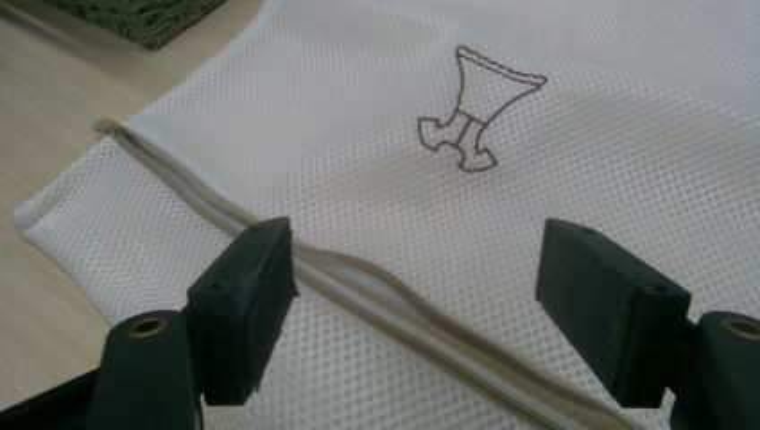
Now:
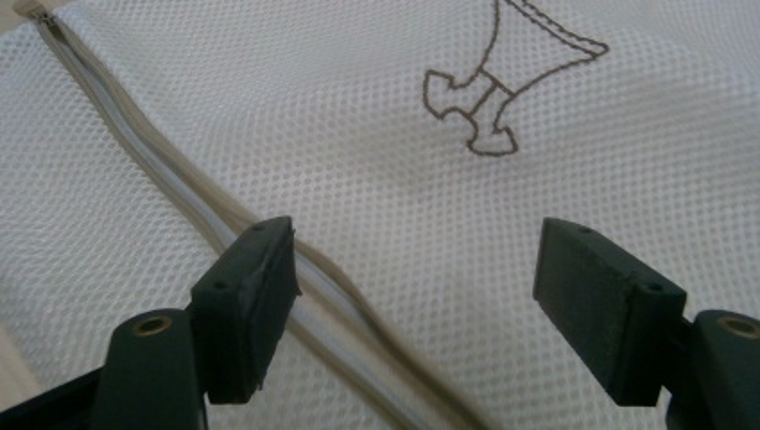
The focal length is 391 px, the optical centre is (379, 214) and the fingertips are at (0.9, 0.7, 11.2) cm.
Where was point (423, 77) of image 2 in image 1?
[417, 123]
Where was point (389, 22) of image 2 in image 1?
[383, 88]
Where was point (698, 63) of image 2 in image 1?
[612, 78]
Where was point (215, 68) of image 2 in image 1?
[254, 145]
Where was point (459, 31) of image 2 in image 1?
[436, 85]
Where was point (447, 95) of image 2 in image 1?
[436, 133]
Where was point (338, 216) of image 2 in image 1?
[374, 236]
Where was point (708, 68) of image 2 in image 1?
[621, 81]
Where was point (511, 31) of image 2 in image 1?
[474, 78]
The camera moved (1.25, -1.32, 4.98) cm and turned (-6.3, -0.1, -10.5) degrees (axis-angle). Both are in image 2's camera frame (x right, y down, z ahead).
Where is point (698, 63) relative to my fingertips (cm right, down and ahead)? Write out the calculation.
Same point in image 1: (612, 78)
Lens distortion: small
Without the rotation = (612, 78) rotated by (6.3, 0.1, 10.5) degrees = (648, 75)
Parallax in x = 648 - 698 = -50 px
Pixels from centre = 648 - 379 = 269 px
Depth = (focal length * move right - pixels from centre * move ahead) / parallax = (391 * 1.25 - 269 * 4.98) / (-50) = (488.75 - 1339.62) / (-50) = -850.87 / (-50) = 17.0 cm
Right of the camera = (x - centre x) * depth / focal length = (698 - 379) * 17.0 / 391 = 13.9 cm
Down from the camera = (y - centre y) * depth / focal length = (63 - 214) * 17.0 / 391 = -6.6 cm
From the fingertips = (right, down, depth) - fingertips = (13.9, -6.6, 17.0) - (0.9, 0.7, 11.2) = (13.0, -7.3, 5.8) cm
If I closed now, would that point be between the fingertips? no
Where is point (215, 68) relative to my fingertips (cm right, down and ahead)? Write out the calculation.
Same point in image 1: (254, 145)
Lens distortion: small
Without the rotation = (254, 145) rotated by (6.3, 0.1, 10.5) degrees = (270, 77)
Parallax in x = 270 - 215 = 55 px
Pixels from centre = 270 - 379 = -109 px
Depth = (focal length * move right - pixels from centre * move ahead) / parallax = (391 * 1.25 - (-109) * 4.98) / 55 = (488.75 - (-542.82)) / 55 = 1031.57 / 55 = 18.8 cm
Right of the camera = (x - centre x) * depth / focal length = (215 - 379) * 18.8 / 391 = -7.9 cm
Down from the camera = (y - centre y) * depth / focal length = (68 - 214) * 18.8 / 391 = -7.0 cm
From the fingertips = (right, down, depth) - fingertips = (-7.9, -7.0, 18.8) - (0.9, 0.7, 11.2) = (-8.8, -7.7, 7.6) cm
If I closed now, would that point be between the fingertips? no
